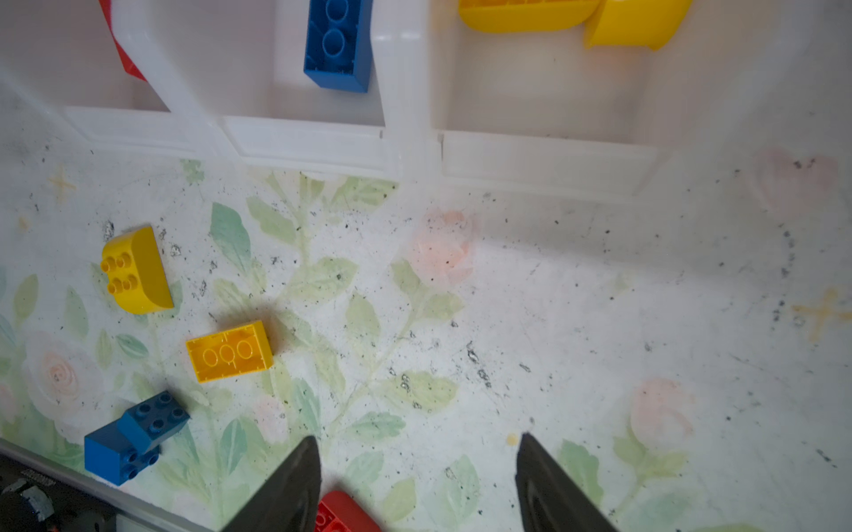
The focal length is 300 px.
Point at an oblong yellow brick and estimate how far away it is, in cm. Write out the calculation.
Pixel: (229, 351)
Endpoints: (223, 330), (236, 375)
Size in the image = √((236 − 223)² + (375 − 330)²) = 47 px
Actual size ≈ 3.2 cm
Distance from the camera = focal length × actual size ÷ size in the image = 300 × 3.2 ÷ 47 = 20.4 cm
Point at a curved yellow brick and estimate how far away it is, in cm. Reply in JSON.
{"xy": [136, 271], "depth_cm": 22.7}
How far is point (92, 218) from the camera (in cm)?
25.4
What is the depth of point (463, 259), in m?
0.189
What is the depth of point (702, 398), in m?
0.170
